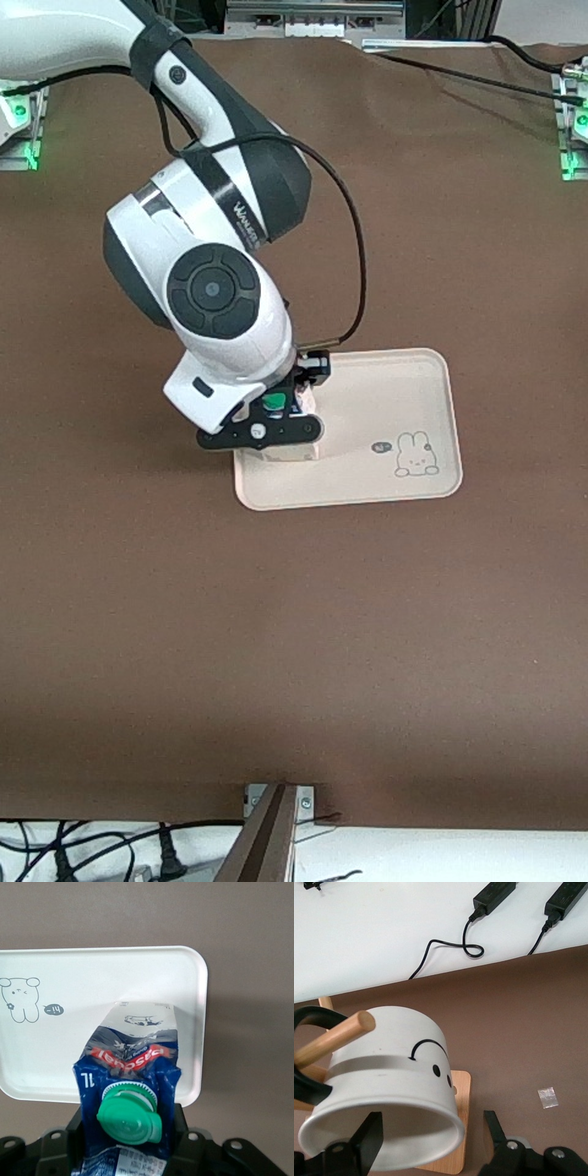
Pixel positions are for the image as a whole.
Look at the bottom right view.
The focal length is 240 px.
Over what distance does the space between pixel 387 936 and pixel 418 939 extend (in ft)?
0.298

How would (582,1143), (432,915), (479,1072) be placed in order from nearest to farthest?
(582,1143), (479,1072), (432,915)

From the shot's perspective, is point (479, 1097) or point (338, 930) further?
point (338, 930)

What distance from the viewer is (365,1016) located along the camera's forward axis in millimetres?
100

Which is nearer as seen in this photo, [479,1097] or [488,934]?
[479,1097]

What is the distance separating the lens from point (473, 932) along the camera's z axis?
0.555m

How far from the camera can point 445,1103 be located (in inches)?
5.35

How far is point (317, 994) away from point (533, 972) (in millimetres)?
510

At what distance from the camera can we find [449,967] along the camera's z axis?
532 millimetres

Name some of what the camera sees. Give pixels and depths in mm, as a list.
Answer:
- cup [391,1065]: 133 mm

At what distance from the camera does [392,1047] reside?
0.142 m

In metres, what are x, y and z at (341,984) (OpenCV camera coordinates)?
(-0.243, -0.109, 0.591)

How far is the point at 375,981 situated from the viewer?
0.567 meters

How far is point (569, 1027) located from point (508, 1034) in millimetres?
104

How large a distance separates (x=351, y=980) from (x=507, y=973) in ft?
1.224

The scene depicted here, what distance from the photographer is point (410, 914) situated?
25.01 inches

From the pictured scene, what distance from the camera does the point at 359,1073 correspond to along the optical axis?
13.0cm

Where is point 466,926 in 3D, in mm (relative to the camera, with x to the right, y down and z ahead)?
(60, -239, 555)
